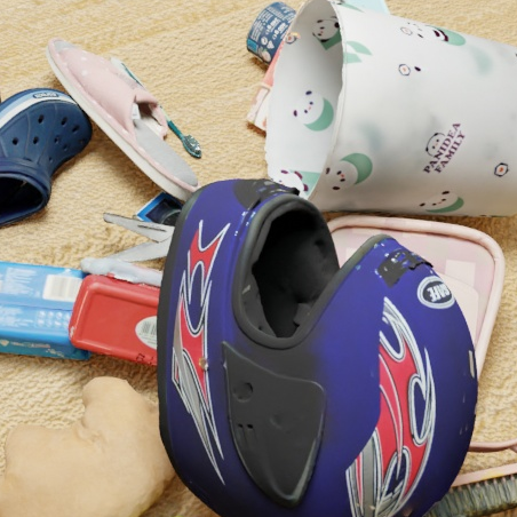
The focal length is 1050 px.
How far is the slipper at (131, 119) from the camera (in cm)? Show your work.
Edge pixels: (51, 39), (198, 185)
Physical span across the line of sight ~ 23.7 cm
Span in pixels = sqrt((198 - 51)**2 + (185 - 39)**2) = 207 px
Distance = focal length * physical span / span in pixels = 1050 * 23.7 / 207 = 120.2 cm
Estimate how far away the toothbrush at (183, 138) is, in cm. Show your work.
Edge pixels: (110, 59), (202, 157)
Physical span across the line of sight ~ 16.2 cm
Span in pixels = sqrt((202 - 110)**2 + (157 - 59)**2) = 134 px
Distance = focal length * physical span / span in pixels = 1050 * 16.2 / 134 = 126.9 cm
